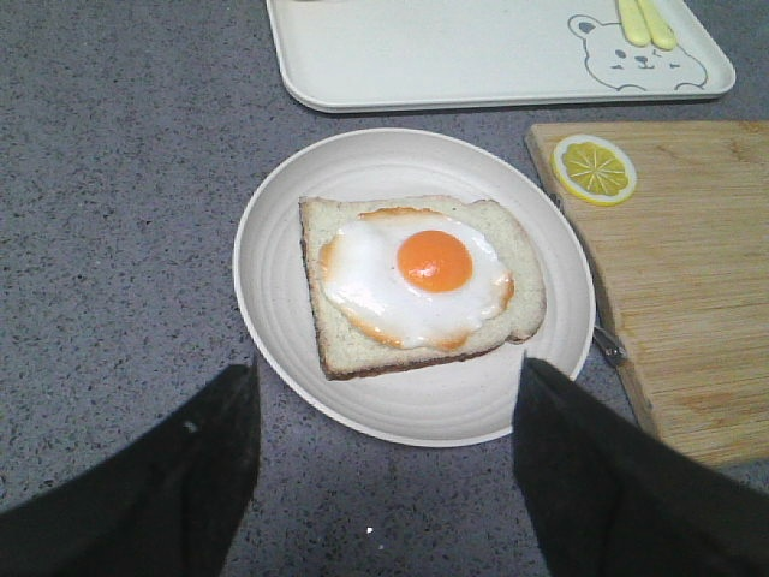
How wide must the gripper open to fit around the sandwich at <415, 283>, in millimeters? That'd be about 136 mm.
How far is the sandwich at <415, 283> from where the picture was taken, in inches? About 12.3 in from the camera.
